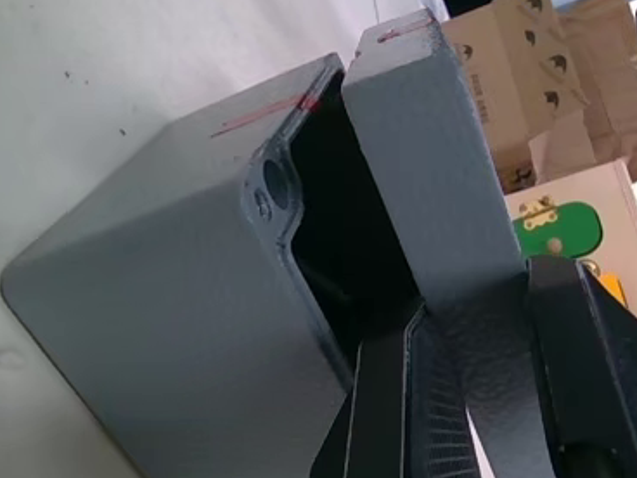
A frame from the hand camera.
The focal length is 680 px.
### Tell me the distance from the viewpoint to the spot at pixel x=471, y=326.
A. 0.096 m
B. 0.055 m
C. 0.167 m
A.

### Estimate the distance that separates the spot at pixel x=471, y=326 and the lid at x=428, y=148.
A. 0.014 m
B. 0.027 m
B.

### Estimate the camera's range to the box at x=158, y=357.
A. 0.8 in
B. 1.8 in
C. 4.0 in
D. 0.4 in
C.

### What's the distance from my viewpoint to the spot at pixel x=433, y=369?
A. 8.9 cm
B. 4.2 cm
A.

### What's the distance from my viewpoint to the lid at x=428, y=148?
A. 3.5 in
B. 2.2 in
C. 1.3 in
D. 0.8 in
A.

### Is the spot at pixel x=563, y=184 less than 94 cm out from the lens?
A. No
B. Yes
B.

